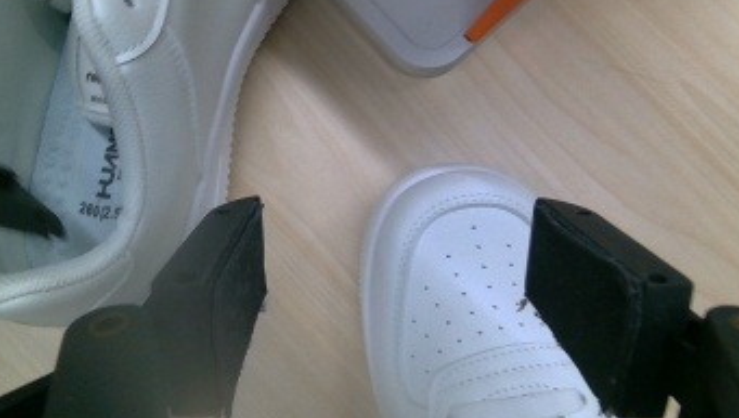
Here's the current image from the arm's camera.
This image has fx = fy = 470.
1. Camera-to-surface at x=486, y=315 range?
17.1 cm
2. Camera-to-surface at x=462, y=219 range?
17.9 cm
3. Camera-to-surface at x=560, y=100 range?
24.3 cm
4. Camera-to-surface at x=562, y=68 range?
24.5 cm
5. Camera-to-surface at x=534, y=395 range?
16.1 cm
